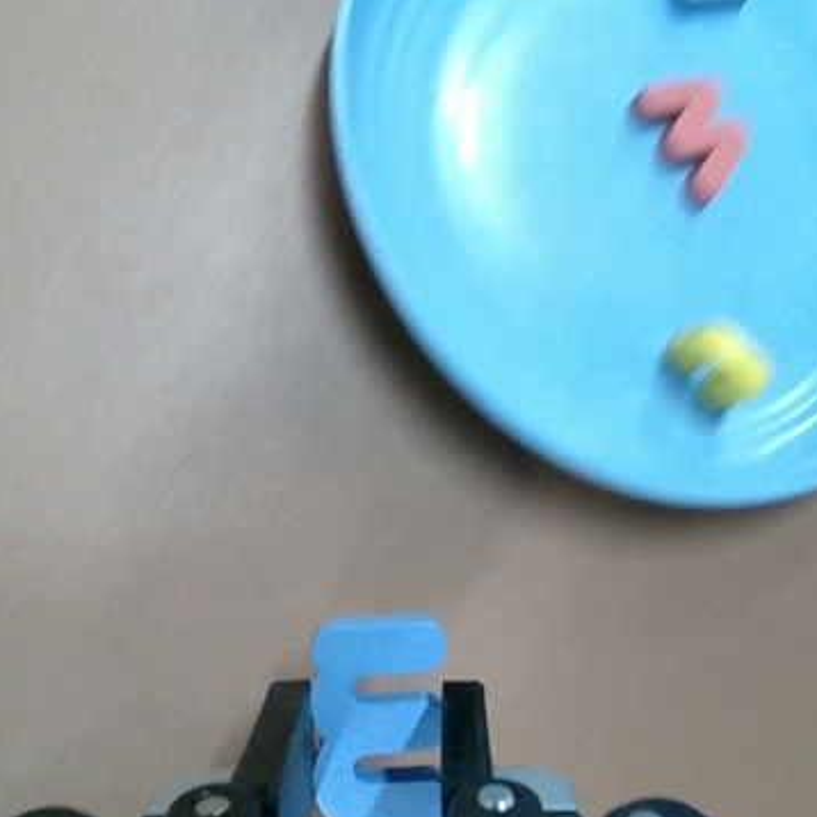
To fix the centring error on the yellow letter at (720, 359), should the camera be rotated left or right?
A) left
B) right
B)
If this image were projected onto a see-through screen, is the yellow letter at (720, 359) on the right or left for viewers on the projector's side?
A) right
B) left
A)
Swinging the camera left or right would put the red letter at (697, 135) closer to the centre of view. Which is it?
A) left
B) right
B)
